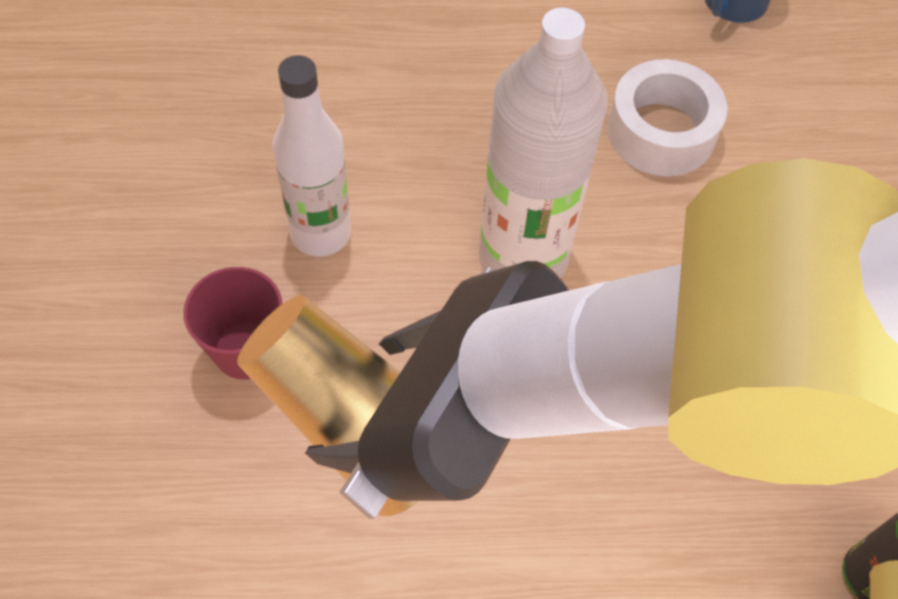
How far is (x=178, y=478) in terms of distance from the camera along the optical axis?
89.3 cm

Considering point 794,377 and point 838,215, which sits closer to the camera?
point 794,377

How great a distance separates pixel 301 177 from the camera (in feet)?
2.926

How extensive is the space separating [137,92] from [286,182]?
287 mm

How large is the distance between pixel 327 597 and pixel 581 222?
1.421 feet

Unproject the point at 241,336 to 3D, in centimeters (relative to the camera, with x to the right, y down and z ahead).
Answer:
(-19.0, 3.4, 95.6)

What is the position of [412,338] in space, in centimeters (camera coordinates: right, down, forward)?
(-1.9, 2.0, 53.7)

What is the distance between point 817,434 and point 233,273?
676 mm

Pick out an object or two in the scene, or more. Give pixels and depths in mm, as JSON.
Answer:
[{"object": "bottle", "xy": [542, 148], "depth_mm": 797}, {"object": "cup", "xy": [229, 313], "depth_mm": 945}]

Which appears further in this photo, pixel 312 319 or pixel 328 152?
pixel 328 152

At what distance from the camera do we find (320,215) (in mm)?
944

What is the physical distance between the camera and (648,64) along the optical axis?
42.17 inches

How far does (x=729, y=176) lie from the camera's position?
327 millimetres

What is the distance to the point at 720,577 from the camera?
2.838 feet

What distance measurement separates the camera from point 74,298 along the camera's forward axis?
0.975m

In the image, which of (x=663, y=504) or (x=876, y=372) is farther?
(x=663, y=504)

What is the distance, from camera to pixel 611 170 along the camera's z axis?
1.064m

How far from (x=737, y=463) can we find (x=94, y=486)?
0.690 metres
